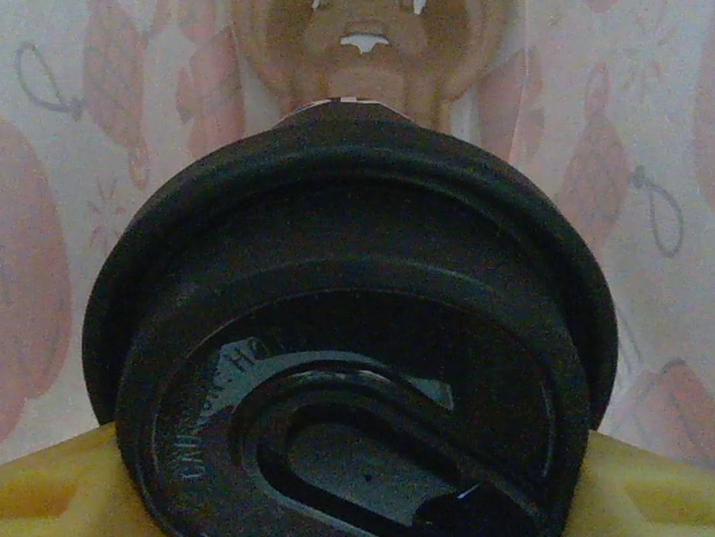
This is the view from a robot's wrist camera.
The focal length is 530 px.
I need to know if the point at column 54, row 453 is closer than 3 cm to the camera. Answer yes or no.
no
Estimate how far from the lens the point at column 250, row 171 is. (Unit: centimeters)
6.9 cm
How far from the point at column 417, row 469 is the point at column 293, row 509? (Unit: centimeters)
2.0 cm
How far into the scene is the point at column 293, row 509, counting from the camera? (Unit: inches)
3.2 in
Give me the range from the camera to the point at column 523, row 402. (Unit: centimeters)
7.4 cm
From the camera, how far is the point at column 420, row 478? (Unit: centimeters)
7.9 cm
